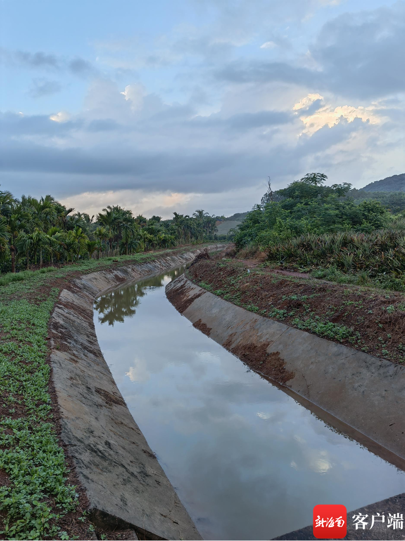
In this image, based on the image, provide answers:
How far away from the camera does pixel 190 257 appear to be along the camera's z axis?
69938 mm

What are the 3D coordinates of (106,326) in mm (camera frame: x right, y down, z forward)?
(-5505, 3218, 18812)

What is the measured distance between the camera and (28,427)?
5.91 m

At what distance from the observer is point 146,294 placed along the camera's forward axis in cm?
2911

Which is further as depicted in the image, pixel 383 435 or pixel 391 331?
pixel 391 331

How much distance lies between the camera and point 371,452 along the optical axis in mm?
7328

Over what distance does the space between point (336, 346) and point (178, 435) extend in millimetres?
5445

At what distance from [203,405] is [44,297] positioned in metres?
11.6

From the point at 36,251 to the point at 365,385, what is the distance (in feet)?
102

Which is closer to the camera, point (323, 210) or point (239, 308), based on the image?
point (239, 308)

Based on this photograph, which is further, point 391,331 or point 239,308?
point 239,308

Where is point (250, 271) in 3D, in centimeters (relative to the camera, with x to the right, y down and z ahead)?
(307, 6, 2108)

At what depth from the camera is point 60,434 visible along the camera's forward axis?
5.90 meters

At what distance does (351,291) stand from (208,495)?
30.7 ft

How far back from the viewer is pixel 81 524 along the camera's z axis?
415 cm

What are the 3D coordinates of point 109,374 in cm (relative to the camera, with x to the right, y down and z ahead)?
(-330, 368, 1162)

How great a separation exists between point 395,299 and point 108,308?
1827cm

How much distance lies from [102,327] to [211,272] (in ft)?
32.9

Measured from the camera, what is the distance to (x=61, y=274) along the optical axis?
2636 cm

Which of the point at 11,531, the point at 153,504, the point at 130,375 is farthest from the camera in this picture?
the point at 130,375

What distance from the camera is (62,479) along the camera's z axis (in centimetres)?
470

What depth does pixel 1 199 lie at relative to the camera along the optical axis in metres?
24.5

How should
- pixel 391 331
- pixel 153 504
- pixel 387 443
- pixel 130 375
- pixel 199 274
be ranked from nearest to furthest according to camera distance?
pixel 153 504 < pixel 387 443 < pixel 391 331 < pixel 130 375 < pixel 199 274
